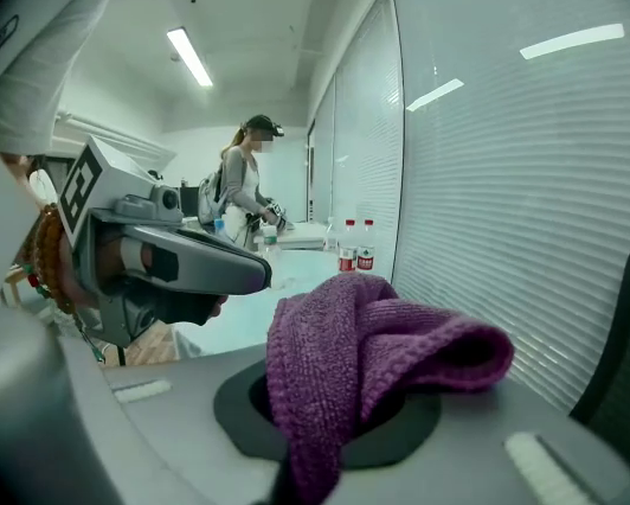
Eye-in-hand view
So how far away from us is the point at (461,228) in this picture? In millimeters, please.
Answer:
about 428 millimeters
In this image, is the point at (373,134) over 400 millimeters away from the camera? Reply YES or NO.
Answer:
YES
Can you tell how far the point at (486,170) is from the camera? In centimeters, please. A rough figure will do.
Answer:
about 32 centimeters
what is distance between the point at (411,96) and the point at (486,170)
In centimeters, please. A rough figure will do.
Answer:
about 48 centimeters
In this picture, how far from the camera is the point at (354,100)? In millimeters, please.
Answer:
about 1046 millimeters
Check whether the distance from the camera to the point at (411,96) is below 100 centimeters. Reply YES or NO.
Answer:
YES
